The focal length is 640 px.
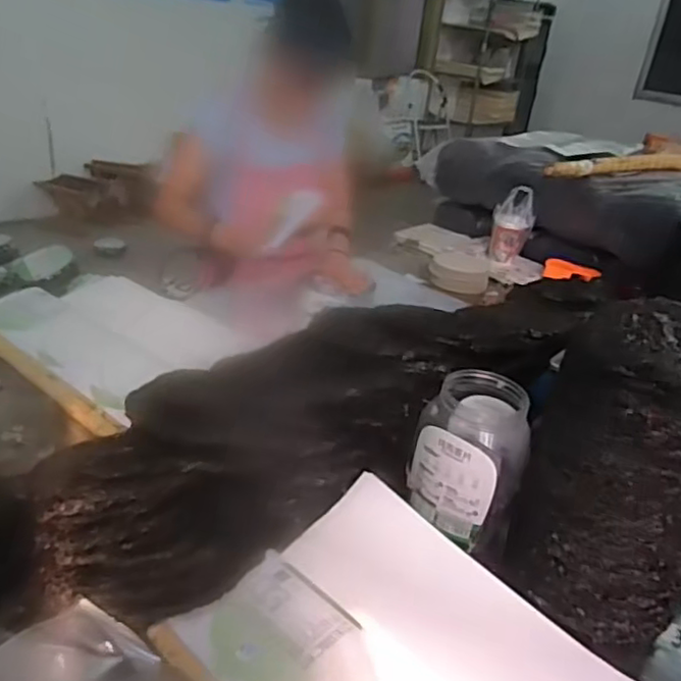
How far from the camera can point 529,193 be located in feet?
5.576

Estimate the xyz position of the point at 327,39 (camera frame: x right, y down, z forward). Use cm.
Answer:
(-2.8, -65.9, 139.0)

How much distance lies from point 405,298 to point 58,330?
87.6 cm

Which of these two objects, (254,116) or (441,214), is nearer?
(254,116)

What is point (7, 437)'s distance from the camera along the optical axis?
2.951ft

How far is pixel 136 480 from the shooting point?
2.171ft

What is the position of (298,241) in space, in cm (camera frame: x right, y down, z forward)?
(-10.1, -23.7, 151.7)

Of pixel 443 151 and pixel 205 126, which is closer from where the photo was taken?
pixel 205 126

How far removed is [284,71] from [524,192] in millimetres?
706

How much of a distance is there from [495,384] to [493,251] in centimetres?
100.6

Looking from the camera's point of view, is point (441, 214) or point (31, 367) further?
point (441, 214)

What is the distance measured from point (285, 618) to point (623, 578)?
0.365 meters

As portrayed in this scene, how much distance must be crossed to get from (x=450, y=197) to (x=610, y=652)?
4.966 ft

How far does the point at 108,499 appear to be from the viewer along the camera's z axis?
0.650 m

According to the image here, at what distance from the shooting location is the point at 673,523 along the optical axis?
0.649m

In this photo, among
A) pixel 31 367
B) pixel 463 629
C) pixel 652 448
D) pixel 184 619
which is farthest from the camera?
pixel 31 367

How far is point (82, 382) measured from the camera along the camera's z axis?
3.305 ft

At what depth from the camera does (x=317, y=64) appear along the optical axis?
1414 millimetres

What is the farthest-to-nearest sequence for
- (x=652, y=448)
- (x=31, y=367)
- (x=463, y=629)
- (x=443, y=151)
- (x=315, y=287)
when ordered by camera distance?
(x=443, y=151), (x=315, y=287), (x=31, y=367), (x=463, y=629), (x=652, y=448)

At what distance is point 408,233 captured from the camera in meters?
1.914

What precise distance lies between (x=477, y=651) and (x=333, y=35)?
4.026ft

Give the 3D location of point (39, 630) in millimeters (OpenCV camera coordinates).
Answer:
(-317, 305, 669)

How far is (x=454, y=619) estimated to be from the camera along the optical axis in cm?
76.5
